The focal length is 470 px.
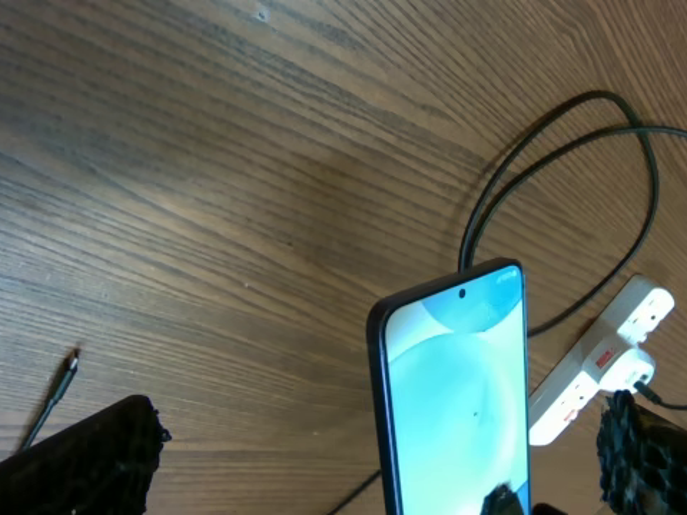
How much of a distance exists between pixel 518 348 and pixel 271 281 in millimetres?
167

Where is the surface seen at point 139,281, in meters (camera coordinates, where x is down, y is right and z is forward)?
(0.013, -0.114, 0.273)

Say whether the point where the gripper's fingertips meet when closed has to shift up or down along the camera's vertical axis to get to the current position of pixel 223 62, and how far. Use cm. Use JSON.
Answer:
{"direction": "up", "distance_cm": 12.8}

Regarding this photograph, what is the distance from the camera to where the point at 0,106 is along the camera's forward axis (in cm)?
21.2

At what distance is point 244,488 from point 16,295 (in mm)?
242

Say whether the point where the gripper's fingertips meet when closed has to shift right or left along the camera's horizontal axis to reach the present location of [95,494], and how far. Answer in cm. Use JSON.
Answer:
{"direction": "left", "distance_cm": 5.1}

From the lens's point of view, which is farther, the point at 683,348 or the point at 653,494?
the point at 683,348

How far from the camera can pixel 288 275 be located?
0.990ft

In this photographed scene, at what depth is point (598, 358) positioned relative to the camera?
1.356ft

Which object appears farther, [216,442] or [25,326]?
[216,442]

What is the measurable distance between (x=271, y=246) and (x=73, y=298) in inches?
4.30

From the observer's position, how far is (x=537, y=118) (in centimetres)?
30.0

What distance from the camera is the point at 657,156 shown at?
0.35 metres

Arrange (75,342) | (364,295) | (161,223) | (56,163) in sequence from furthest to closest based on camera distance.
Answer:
(364,295) → (75,342) → (161,223) → (56,163)

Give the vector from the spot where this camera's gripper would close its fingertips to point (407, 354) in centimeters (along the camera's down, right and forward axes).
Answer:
(-0.3, 1.2, 5.1)

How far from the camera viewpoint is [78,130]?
0.740 ft

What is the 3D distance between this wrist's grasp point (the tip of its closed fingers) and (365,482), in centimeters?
40.6

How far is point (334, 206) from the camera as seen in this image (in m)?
0.29

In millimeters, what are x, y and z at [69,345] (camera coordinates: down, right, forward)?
(51, -156, 281)

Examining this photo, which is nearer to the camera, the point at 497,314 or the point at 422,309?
the point at 422,309

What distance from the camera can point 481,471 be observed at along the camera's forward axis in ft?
0.58

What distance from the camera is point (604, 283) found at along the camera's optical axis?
0.41m

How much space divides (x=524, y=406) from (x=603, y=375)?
27.5 cm

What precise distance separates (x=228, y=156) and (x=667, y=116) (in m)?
0.33

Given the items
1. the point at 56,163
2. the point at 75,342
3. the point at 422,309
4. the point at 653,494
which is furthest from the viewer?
the point at 75,342

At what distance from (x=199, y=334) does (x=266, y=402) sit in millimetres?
85

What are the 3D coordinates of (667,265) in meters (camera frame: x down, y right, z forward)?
(0.008, 0.327, 0.438)
